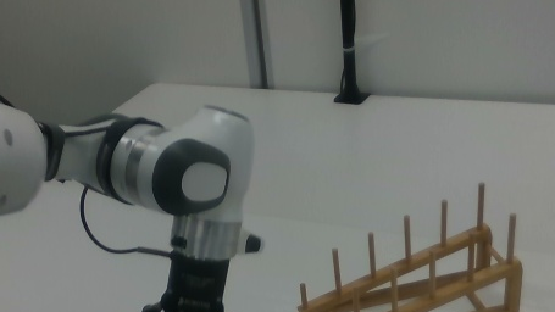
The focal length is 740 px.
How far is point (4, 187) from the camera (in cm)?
64.8
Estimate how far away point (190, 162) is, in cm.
81.8
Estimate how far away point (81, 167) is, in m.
0.866
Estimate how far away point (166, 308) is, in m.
0.957
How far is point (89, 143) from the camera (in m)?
0.866
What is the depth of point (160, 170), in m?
0.810
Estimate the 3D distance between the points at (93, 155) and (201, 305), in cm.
23.7
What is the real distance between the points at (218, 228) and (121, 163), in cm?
14.5
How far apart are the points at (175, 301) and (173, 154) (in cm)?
22.3
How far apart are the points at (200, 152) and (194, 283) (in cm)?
17.7
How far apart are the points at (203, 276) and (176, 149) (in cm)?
18.1
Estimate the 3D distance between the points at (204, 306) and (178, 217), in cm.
12.4
